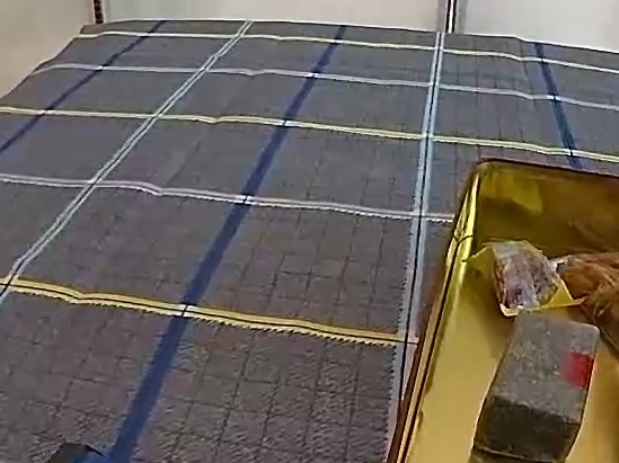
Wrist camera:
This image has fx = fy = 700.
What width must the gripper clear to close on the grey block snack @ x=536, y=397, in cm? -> 3.6
